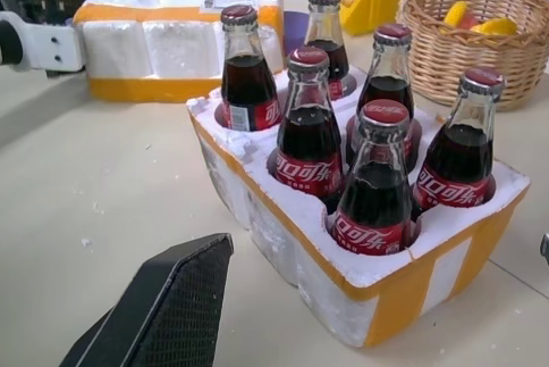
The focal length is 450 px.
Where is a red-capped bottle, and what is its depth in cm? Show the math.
Position in the image: (252, 109)
Endpoints: (242, 4), (253, 130)
Size in the image = sqrt((253 - 242)^2 + (130 - 4)^2) = 126 px
Actual size: about 9.8 cm
Distance from the camera = focal length * actual size / size in the image = 450 * 9.8 / 126 = 35.0 cm
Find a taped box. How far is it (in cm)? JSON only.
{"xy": [365, 297], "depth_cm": 27.8}
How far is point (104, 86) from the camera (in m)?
0.556
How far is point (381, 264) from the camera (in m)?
0.281
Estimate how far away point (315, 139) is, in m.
0.320
